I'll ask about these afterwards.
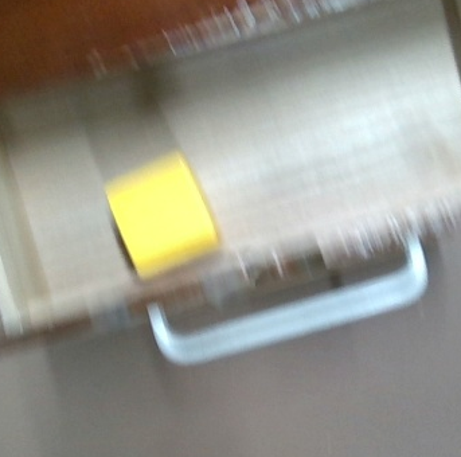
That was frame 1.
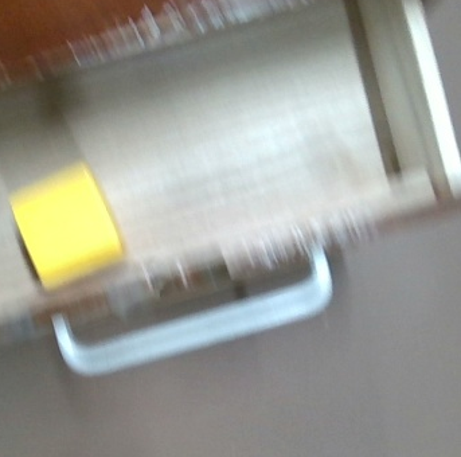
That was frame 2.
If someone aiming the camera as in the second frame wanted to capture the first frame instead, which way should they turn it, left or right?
Left
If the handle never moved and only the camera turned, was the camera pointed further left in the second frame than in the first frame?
No
